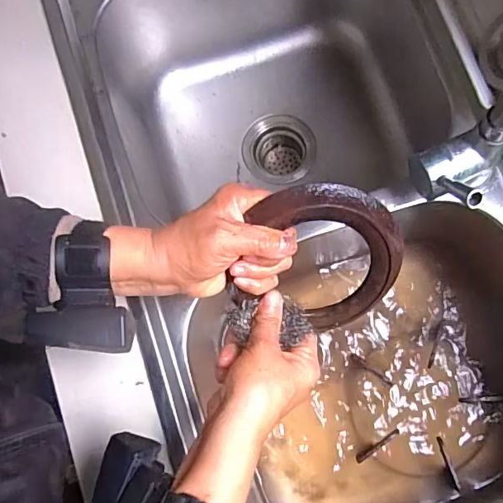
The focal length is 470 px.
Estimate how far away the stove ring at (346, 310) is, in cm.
39.4
